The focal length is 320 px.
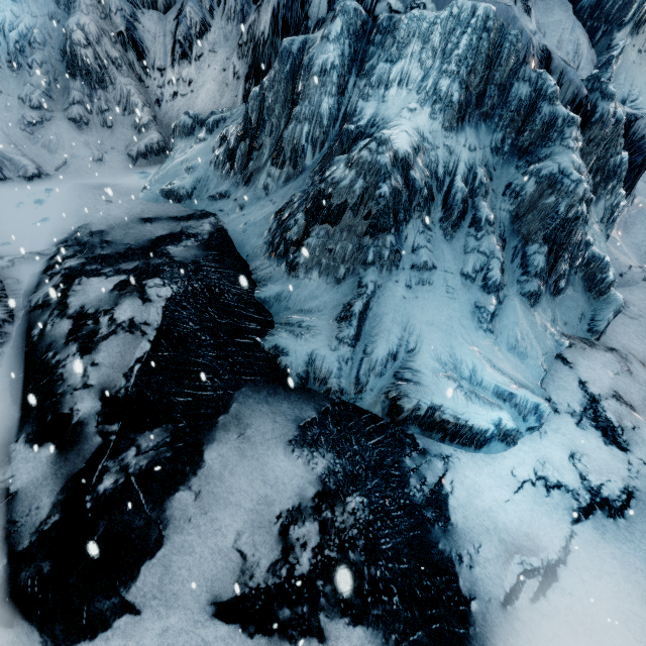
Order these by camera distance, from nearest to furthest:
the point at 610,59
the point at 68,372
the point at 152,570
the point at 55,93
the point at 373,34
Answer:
the point at 152,570, the point at 68,372, the point at 373,34, the point at 55,93, the point at 610,59

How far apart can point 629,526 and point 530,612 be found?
8.30 feet

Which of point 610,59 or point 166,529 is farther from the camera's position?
point 610,59

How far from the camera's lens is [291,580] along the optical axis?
400 centimetres

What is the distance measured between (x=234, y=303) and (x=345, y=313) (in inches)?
86.9

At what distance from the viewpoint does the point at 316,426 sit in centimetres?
548

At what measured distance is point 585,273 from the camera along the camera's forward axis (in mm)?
8266

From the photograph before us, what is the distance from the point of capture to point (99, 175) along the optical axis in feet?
31.9

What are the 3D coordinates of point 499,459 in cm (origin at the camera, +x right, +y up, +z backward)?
(325, -253, -597)

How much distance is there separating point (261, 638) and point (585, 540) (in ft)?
17.6

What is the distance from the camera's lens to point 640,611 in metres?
4.94

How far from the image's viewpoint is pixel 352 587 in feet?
13.2

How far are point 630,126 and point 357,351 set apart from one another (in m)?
11.6

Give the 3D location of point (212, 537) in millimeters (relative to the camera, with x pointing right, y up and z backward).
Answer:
(-1450, -2814, -4238)

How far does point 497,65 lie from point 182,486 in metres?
10.1

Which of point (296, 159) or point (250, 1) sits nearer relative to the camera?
point (296, 159)

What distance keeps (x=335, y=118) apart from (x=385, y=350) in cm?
572

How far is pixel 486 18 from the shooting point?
6578 millimetres

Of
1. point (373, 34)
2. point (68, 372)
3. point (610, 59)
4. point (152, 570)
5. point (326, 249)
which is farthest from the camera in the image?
point (610, 59)

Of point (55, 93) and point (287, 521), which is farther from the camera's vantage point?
point (55, 93)

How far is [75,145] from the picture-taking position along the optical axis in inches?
381

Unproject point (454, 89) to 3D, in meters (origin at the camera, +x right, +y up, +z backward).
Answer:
(2.83, 5.01, -6.93)

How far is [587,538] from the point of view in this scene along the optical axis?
5.43 metres
